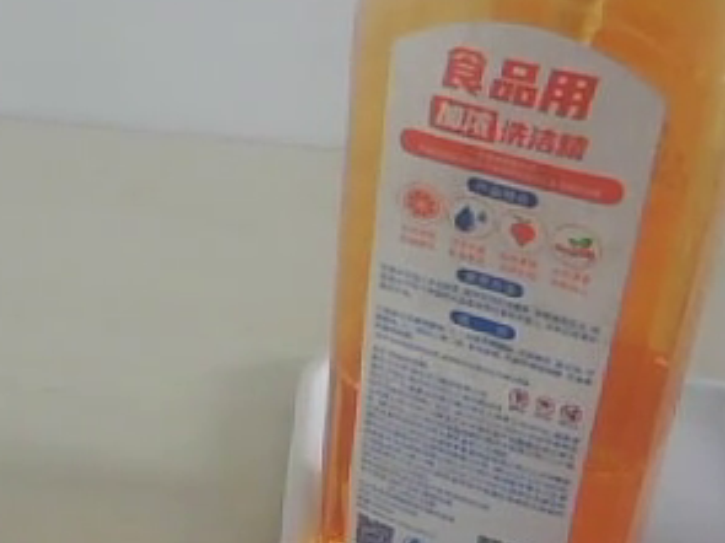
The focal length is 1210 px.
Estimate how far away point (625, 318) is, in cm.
27.2
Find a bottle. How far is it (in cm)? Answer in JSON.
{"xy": [566, 40], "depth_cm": 24.9}
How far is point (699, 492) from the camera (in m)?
0.43
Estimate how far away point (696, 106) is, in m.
0.25
